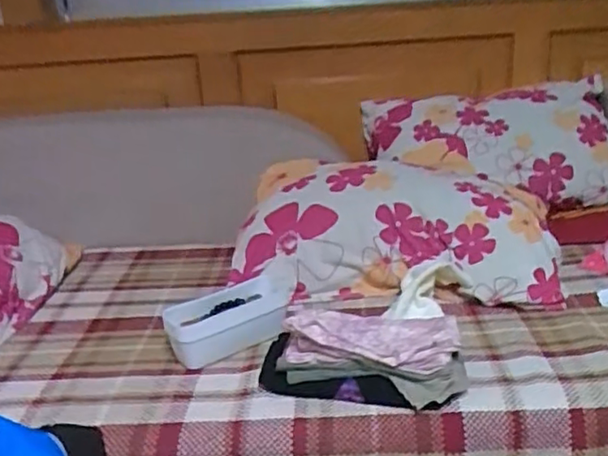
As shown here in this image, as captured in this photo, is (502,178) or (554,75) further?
(554,75)

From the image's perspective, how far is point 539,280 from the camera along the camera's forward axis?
108.3cm

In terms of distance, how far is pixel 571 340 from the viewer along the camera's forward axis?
0.997 m

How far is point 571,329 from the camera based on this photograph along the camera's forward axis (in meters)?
1.024

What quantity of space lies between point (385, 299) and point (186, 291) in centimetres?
42.3

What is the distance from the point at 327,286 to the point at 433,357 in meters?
0.371

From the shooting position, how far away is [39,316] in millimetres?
1202

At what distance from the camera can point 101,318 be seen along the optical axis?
1.175 metres

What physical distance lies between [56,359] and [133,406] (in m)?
0.241

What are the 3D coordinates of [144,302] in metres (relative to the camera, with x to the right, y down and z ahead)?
(-0.336, 0.156, 1.264)

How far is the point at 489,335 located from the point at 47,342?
0.802 metres

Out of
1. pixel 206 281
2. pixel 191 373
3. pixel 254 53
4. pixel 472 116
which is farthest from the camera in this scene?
pixel 254 53

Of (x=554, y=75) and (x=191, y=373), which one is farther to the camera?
(x=554, y=75)

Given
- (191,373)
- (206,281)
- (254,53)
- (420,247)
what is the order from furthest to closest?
(254,53) > (206,281) > (420,247) > (191,373)

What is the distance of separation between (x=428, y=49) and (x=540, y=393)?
1018 mm

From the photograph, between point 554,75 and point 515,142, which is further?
point 554,75

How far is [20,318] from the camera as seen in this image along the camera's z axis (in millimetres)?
1198

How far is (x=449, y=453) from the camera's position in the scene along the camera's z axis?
0.813 meters

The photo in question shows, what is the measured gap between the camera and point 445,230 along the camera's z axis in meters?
1.149

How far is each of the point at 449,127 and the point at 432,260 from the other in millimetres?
512

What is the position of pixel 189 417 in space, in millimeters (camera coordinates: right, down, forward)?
(-165, 273, 863)

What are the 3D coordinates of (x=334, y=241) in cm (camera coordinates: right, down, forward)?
(6.1, 2.7, 119.1)

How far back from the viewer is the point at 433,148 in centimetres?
146.3
